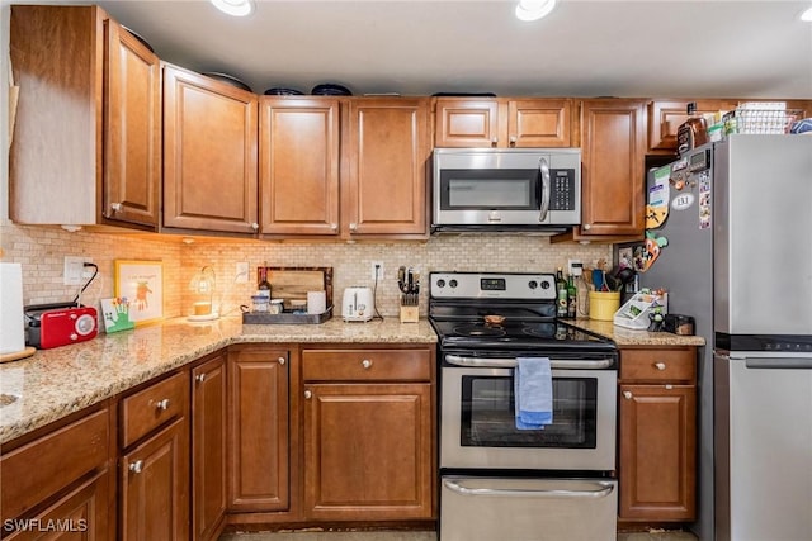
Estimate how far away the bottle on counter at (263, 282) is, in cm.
222.9
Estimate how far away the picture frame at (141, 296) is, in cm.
192.8
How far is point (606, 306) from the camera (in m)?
2.20
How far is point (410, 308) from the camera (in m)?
2.04
